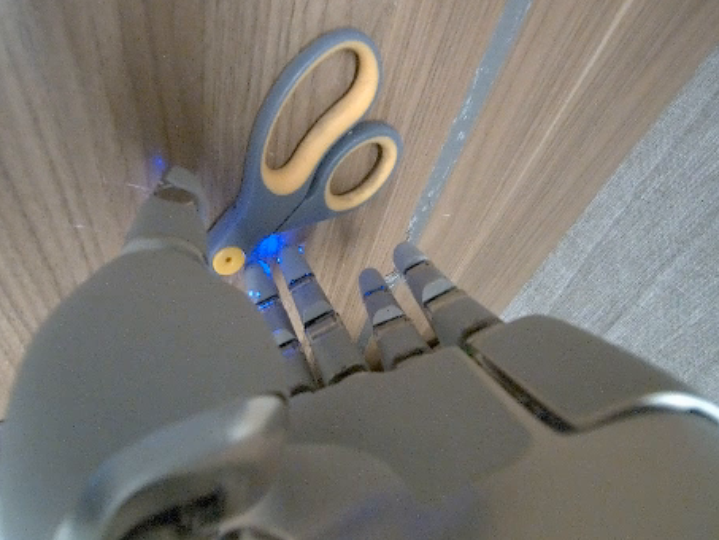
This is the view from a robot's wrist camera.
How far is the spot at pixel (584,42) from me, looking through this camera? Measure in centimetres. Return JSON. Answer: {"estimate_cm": 25.0}
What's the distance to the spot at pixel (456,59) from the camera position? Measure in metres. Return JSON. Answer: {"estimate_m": 0.197}
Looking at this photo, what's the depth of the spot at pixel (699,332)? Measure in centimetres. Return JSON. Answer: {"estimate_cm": 37.8}
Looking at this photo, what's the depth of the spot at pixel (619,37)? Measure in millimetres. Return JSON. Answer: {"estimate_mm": 267}
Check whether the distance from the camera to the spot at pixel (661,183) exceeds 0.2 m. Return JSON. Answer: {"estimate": true}
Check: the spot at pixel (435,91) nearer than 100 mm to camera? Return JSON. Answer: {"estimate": false}
